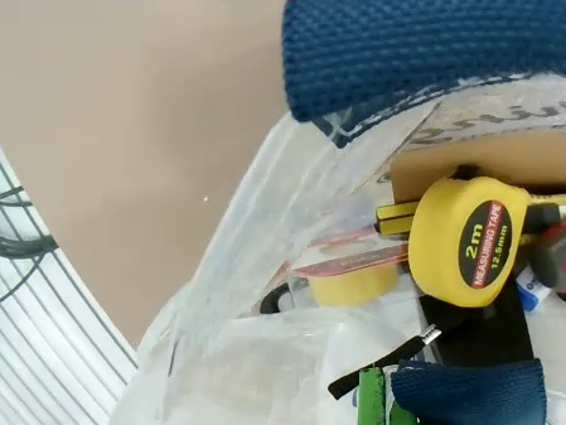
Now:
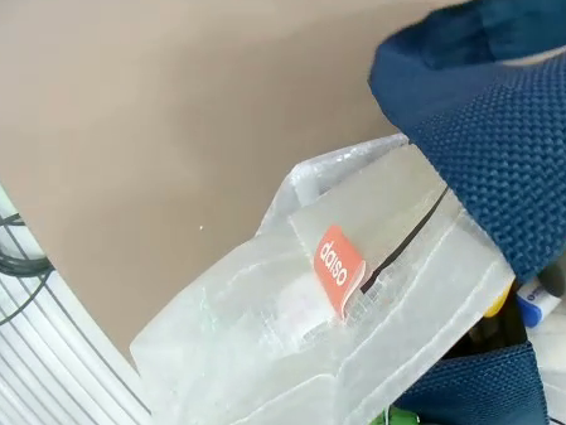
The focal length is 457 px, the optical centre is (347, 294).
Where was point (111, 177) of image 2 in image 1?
[122, 147]
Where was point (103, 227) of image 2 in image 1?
[111, 198]
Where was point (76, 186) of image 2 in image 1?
[85, 155]
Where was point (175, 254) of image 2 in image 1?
[184, 226]
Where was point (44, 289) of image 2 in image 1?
[37, 271]
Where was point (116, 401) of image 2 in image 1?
[107, 389]
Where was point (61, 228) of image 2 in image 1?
[66, 199]
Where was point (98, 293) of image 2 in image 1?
[102, 266]
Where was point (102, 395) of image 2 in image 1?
[93, 382]
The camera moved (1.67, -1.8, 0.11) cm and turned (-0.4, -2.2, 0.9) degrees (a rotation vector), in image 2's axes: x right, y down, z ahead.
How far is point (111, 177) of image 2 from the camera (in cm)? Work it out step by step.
In image 1: (122, 147)
Lens distortion: too large to triangulate
Estimated depth ≈ 26.0 cm
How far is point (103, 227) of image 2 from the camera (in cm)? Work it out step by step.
In image 1: (111, 198)
Lens distortion: too large to triangulate
Estimated depth ≈ 27.1 cm
